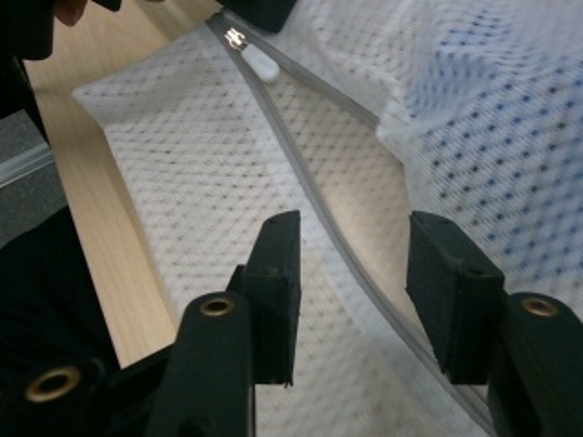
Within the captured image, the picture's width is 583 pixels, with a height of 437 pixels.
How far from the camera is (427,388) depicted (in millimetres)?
133

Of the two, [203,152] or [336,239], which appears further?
[203,152]

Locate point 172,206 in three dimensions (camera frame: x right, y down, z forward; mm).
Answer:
(-59, -6, 203)

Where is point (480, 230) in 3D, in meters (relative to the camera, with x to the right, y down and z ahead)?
(0.066, 0.004, 0.133)

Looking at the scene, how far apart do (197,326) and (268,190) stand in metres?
0.13

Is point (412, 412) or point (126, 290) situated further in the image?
point (126, 290)

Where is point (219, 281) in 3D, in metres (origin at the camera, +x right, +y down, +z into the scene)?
(-0.031, 0.027, 0.173)

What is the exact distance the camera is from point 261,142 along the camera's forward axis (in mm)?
208

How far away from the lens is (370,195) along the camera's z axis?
18.2 cm

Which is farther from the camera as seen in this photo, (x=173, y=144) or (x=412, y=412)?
(x=173, y=144)

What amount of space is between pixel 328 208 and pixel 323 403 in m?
0.08

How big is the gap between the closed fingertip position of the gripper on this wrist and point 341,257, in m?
0.06

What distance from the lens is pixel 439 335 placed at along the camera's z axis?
0.08 metres

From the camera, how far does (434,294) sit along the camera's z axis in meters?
0.08

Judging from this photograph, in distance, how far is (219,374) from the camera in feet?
0.18

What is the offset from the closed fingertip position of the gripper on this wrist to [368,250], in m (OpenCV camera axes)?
(0.016, 0.005, 0.056)

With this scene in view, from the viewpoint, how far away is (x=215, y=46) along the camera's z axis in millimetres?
213

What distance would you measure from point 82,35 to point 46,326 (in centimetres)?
22.3

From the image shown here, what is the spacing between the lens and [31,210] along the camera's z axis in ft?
3.68

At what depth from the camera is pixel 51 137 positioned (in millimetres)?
262

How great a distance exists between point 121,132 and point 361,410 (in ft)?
0.61

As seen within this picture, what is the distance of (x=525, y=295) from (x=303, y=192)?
0.13 meters

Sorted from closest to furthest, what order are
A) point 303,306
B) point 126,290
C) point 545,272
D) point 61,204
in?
point 545,272 < point 303,306 < point 126,290 < point 61,204

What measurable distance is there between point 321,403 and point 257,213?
0.289ft

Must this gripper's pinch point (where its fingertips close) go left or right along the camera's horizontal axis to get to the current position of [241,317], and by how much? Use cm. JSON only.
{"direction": "left", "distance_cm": 2.6}

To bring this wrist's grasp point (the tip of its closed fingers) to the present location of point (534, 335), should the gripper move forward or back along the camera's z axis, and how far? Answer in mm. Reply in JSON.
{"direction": "back", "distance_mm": 55}

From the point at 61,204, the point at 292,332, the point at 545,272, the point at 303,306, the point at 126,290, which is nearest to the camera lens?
the point at 292,332
